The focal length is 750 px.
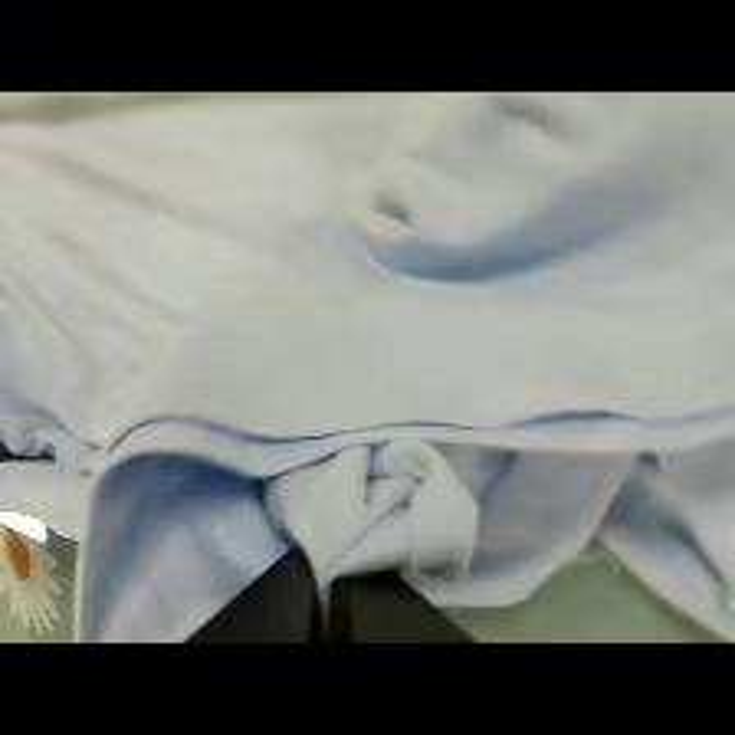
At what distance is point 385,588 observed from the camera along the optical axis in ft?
0.508

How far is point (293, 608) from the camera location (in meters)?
0.146

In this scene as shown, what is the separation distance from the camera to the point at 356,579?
0.161 meters
